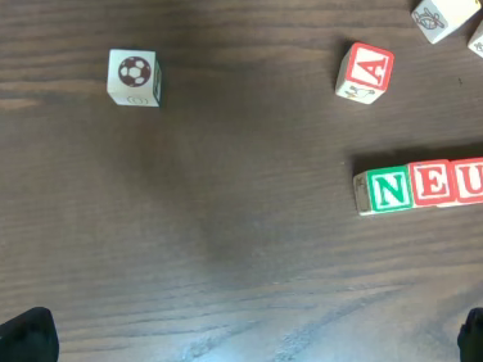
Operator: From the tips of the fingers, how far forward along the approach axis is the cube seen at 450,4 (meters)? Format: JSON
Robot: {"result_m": 0.251}
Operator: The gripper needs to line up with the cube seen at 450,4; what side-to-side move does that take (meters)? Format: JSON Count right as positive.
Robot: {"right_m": 0.138}
